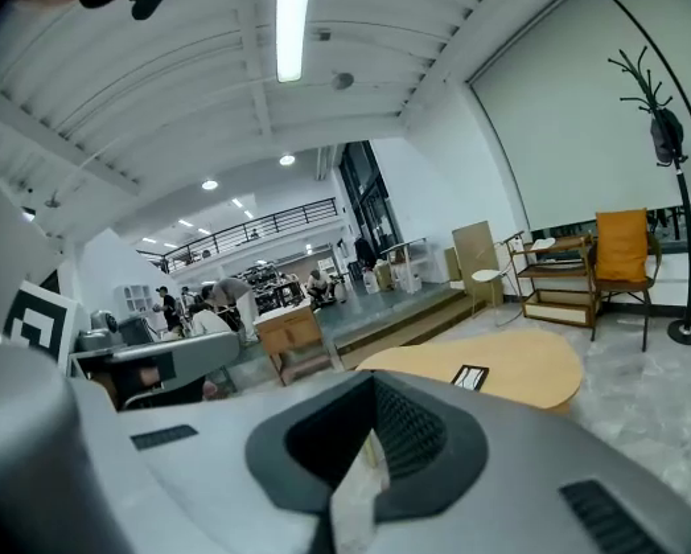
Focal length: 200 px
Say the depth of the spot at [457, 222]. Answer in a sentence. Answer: The range from the camera to the spot at [457, 222] is 2.389m.
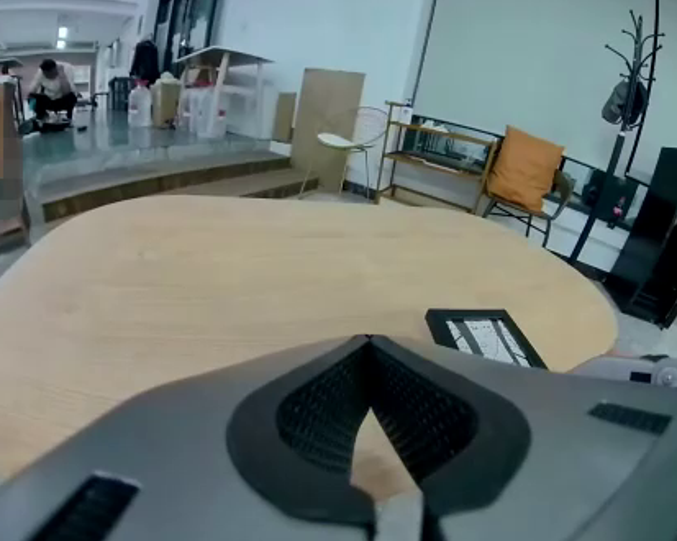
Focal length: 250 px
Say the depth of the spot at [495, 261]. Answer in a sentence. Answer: The range from the camera to the spot at [495, 261] is 0.433m.
